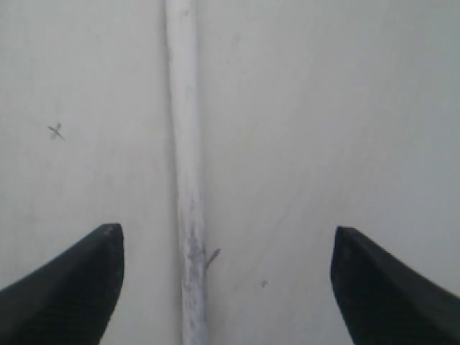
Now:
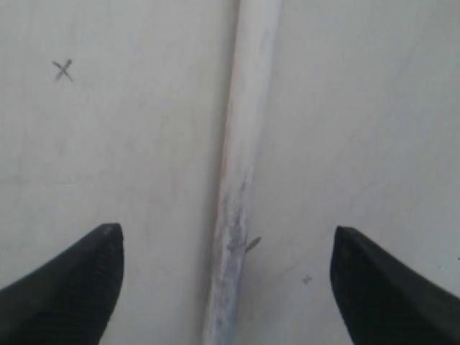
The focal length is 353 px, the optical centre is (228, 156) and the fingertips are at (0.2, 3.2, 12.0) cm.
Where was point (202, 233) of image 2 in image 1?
[171, 249]
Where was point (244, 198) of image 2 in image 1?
[194, 214]
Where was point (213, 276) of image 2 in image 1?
[182, 284]
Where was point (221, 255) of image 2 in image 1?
[184, 264]
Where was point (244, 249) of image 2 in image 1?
[205, 258]
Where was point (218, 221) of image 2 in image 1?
[179, 236]
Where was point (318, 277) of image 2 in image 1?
[273, 280]
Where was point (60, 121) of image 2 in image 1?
[56, 169]
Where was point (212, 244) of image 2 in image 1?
[179, 256]
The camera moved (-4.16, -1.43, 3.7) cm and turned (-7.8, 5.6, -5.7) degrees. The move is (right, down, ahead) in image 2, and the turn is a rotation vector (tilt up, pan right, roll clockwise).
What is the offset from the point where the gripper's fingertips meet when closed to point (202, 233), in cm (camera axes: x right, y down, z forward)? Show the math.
In image 1: (171, 249)
Lens distortion: small
Without the rotation = (171, 249) rotated by (7.8, -5.6, 5.7) degrees = (130, 193)
Shift in x = 130 - 202 = -72 px
Pixels from centre = 130 - 228 = -98 px
Depth = (focal length * move right - pixels from centre * move ahead) / shift = (353 * (-4.16) - (-98) * 3.7) / (-72) = (-1468.48 - (-362.6)) / (-72) = -1105.88 / (-72) = 15.4 cm
Right of the camera = (x - centre x) * depth / focal length = (202 - 228) * 15.4 / 353 = -1.1 cm
Down from the camera = (y - centre y) * depth / focal length = (233 - 156) * 15.4 / 353 = 3.4 cm
Offset = (right, down, depth) - fingertips = (-1.1, 3.4, 15.4) - (0.2, 3.2, 12.0) = (-1.3, 0.2, 3.4) cm
Would the fingertips close on that exact spot? no
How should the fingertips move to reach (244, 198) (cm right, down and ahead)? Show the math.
In image 1: (194, 214)
Lens distortion: small
Without the rotation = (194, 214) rotated by (7.8, -5.6, 5.7) degrees = (156, 161)
Shift in x = 156 - 244 = -88 px
Pixels from centre = 156 - 228 = -72 px
Depth = (focal length * move right - pixels from centre * move ahead) / shift = (353 * (-4.16) - (-72) * 3.7) / (-88) = (-1468.48 - (-266.4)) / (-88) = -1202.08 / (-88) = 13.7 cm
Right of the camera = (x - centre x) * depth / focal length = (244 - 228) * 13.7 / 353 = 0.6 cm
Down from the camera = (y - centre y) * depth / focal length = (198 - 156) * 13.7 / 353 = 1.6 cm
Offset = (right, down, depth) - fingertips = (0.6, 1.6, 13.7) - (0.2, 3.2, 12.0) = (0.4, -1.6, 1.7) cm
Would the fingertips close on that exact spot? no
